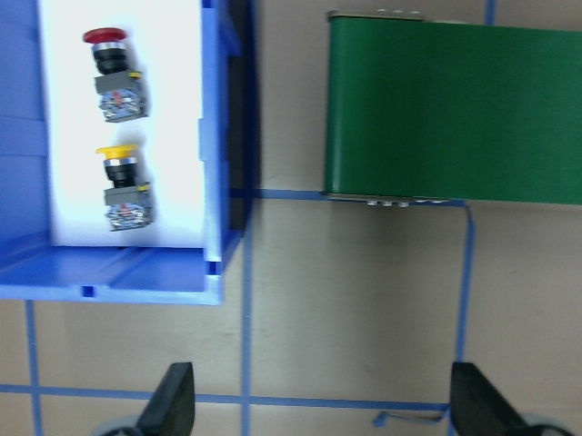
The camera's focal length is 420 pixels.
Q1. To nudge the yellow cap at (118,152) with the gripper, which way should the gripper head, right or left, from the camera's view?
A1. left

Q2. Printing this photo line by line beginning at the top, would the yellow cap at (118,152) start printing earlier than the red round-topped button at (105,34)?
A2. no

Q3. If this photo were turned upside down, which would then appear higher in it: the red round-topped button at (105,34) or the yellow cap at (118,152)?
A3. the yellow cap

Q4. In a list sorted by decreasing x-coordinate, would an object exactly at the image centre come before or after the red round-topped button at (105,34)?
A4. before

